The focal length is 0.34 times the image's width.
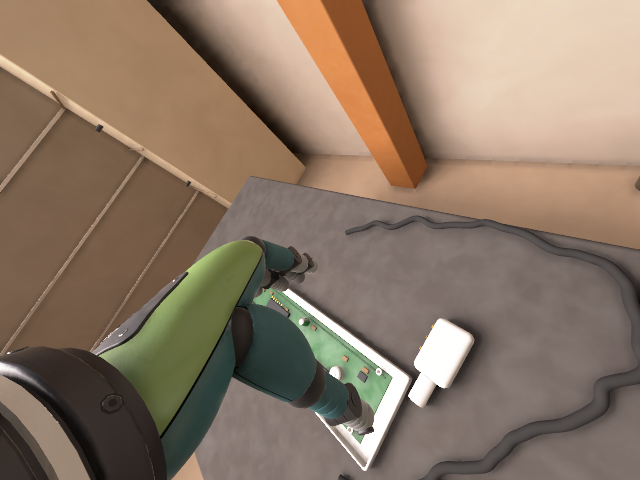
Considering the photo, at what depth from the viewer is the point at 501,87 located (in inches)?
36.68

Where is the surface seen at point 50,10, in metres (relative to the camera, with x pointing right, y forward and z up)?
(-1.214, 1.089, 1.034)

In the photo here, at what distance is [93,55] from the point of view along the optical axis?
1.209 meters

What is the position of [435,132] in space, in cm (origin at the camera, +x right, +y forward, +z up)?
(62.1, 130.0, 57.8)

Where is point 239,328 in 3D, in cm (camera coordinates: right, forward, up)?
(-3.0, 8.9, -3.3)

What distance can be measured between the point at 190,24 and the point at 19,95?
1177mm

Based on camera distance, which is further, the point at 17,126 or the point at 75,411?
the point at 17,126

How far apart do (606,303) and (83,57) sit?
2040 mm

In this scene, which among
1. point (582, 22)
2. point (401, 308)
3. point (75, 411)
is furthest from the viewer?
point (582, 22)

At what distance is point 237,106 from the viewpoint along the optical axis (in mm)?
1716

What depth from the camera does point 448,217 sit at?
1.742 feet

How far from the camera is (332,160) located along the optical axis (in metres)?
2.083

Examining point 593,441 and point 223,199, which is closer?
point 593,441

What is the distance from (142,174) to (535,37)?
254.0 cm

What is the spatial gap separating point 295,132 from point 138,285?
2.020m

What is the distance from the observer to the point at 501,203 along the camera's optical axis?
1158mm

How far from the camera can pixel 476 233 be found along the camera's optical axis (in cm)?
48.4

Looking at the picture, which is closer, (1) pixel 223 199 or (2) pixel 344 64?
(2) pixel 344 64

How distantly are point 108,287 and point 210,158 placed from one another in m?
1.523

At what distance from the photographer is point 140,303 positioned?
231.3 centimetres

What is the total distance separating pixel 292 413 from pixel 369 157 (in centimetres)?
169.6

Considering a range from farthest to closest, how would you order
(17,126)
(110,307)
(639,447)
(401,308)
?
(110,307) → (17,126) → (401,308) → (639,447)

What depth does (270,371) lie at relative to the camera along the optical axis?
0.304 feet
